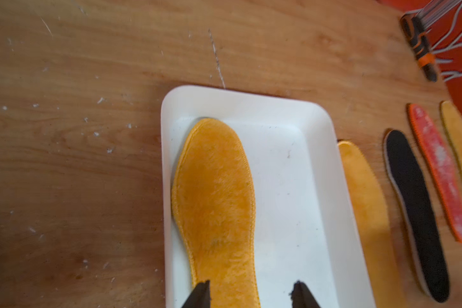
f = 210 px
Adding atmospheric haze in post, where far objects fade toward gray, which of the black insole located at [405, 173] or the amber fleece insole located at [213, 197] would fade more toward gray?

the black insole

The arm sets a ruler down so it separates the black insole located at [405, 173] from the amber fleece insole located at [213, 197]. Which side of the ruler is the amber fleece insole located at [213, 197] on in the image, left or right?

left

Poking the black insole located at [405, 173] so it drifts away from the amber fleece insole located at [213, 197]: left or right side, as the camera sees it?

left

